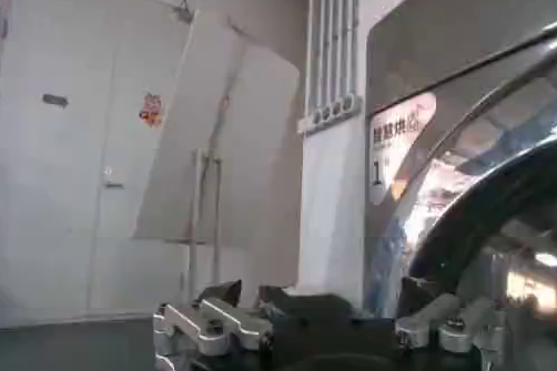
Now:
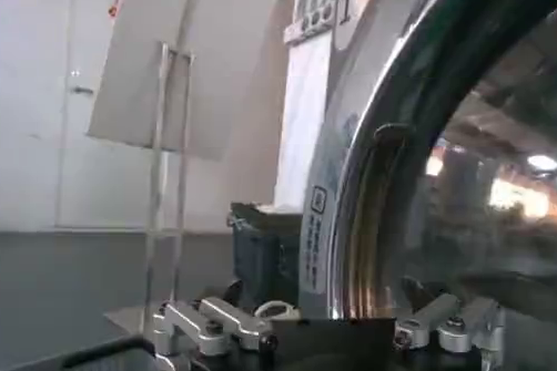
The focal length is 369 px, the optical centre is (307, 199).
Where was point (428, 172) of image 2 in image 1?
hidden
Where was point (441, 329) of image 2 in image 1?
on the gripper
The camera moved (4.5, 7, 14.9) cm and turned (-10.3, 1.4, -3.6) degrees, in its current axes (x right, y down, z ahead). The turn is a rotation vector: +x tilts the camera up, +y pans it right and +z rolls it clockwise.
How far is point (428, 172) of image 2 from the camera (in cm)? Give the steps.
In image 1: hidden, so can't triangulate
Depth by eye ≈ 24.6 cm
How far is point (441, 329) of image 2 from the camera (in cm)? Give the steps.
In image 1: it moves with the camera, so can't triangulate
Depth by eye ≈ 14.4 cm
